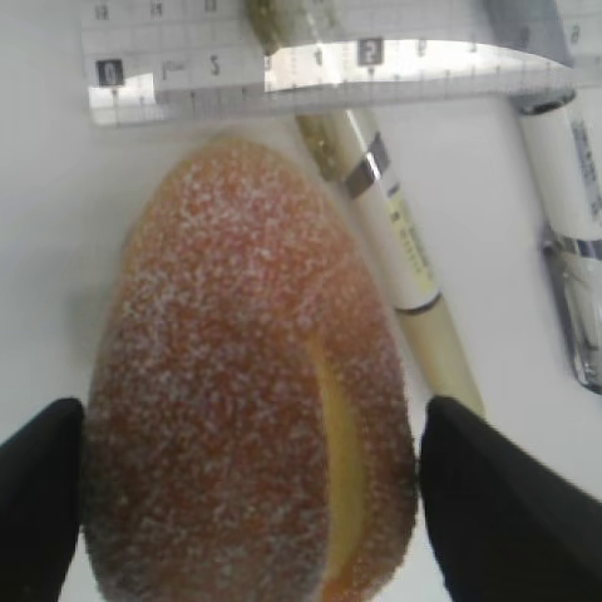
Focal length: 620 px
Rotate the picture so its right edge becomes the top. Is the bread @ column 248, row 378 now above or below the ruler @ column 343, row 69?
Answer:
Below.
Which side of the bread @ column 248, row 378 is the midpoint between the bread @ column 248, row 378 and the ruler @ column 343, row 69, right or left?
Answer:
Right.
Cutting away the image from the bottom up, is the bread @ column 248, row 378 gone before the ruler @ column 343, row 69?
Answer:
Yes.
